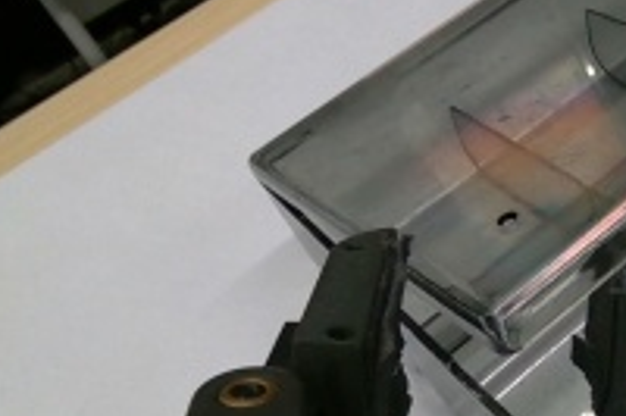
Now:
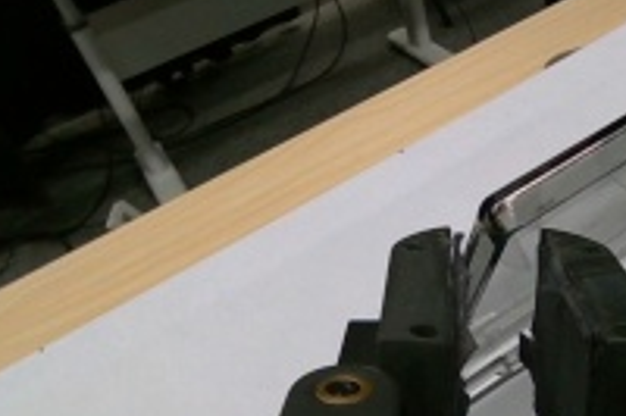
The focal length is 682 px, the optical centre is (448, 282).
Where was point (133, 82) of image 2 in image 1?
[98, 27]
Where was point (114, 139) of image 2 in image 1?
hidden
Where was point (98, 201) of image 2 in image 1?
hidden
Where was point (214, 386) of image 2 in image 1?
[106, 216]
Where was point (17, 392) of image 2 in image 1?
out of view
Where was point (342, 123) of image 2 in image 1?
out of view
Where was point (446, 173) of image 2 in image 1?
out of view
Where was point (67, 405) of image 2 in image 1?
out of view
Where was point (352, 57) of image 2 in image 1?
out of view
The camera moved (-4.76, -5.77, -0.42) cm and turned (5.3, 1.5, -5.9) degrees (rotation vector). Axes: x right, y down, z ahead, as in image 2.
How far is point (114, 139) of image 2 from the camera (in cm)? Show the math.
Match in image 1: hidden, so can't triangulate
Depth by eye ≈ 173.4 cm
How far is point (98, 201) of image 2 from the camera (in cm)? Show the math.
Match in image 1: hidden, so can't triangulate
Depth by eye ≈ 153.5 cm
